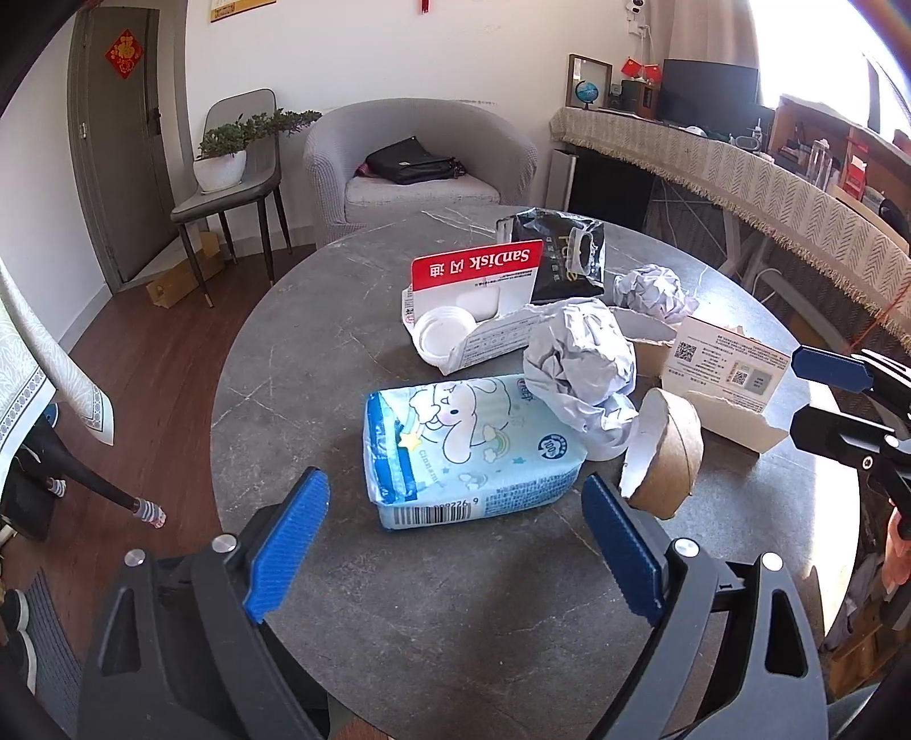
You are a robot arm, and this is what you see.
1. Which direction, right or left, in the image should the blue tissue pack be carried to place it onto the potted plant?
left
2. Suppose the potted plant is to be moved into the blue tissue pack's column of the photo. Is the needed shift toward the left?
no
3. Would the potted plant take up more of the picture if it were relocated to the blue tissue pack's position?
yes
4. If a radar at the camera scanned the scene, which of the potted plant or the blue tissue pack would give the longer echo delay?
the potted plant
